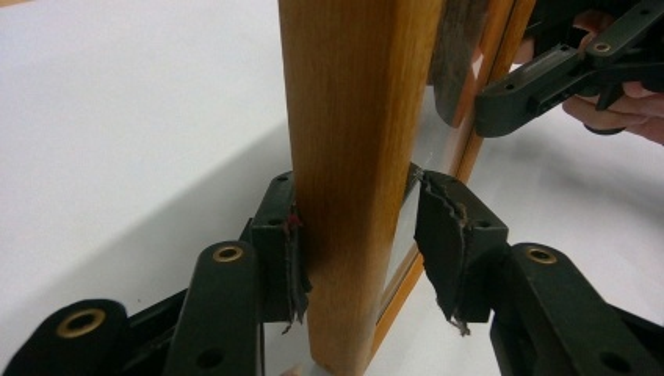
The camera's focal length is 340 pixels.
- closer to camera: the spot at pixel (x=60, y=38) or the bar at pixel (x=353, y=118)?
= bar at pixel (x=353, y=118)
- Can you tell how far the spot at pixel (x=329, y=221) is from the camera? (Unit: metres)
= 0.079
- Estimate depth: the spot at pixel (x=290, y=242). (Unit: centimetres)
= 7.8
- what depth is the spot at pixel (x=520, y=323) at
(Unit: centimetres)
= 6.6
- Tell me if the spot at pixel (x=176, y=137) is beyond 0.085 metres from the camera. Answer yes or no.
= Yes
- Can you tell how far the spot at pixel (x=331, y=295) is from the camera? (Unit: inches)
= 3.7
